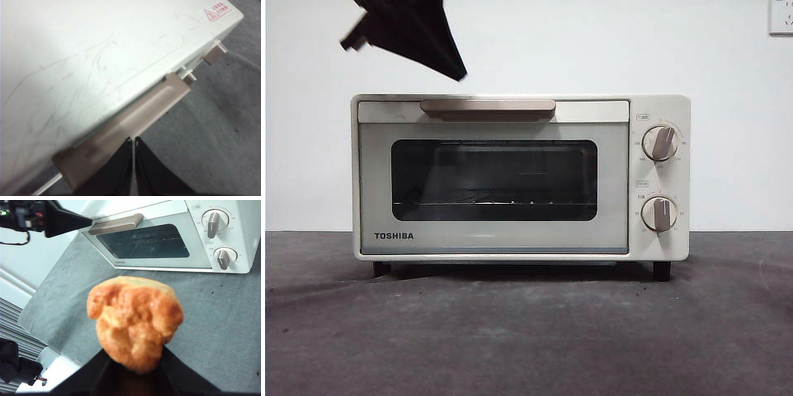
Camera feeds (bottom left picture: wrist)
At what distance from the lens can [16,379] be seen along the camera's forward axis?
530 mm

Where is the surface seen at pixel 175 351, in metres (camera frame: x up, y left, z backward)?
(-0.105, -0.080, -0.356)

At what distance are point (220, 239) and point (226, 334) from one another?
161 mm

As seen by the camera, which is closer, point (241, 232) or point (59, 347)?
point (241, 232)

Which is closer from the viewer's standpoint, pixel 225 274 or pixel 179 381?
pixel 179 381

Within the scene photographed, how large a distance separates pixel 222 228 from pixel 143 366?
0.844ft

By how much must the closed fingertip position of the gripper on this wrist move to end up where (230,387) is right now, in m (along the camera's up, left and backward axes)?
(-0.107, -0.146, -0.157)

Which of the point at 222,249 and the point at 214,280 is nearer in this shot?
the point at 222,249

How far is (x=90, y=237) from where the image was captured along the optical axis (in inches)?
18.67

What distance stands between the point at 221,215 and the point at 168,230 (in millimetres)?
97

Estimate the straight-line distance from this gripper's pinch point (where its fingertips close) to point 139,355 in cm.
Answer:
4.3

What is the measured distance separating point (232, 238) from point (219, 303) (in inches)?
5.15

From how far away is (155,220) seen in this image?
31.8 centimetres

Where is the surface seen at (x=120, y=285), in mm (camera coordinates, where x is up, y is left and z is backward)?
(6, 7, -88)

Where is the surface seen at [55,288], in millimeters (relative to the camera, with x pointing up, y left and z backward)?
(38, 330, -775)

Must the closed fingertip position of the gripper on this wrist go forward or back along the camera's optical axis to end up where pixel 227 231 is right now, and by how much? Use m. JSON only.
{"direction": "forward", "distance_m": 0.147}

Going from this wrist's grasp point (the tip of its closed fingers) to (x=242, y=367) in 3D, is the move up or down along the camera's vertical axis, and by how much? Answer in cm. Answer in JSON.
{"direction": "down", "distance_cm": 7.9}

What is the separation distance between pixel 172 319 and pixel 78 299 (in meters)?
0.596

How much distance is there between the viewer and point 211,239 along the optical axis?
0.975ft

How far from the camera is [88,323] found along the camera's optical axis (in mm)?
542

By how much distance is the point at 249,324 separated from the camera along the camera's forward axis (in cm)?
31.1

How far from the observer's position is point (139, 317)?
0.082 metres

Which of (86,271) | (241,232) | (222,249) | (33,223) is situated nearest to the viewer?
(241,232)

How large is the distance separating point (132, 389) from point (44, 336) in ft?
2.048

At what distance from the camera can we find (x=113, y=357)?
85mm

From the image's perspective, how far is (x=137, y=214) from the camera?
1.034 ft

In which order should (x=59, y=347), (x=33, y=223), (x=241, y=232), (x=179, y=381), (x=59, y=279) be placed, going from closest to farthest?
1. (x=179, y=381)
2. (x=241, y=232)
3. (x=33, y=223)
4. (x=59, y=347)
5. (x=59, y=279)
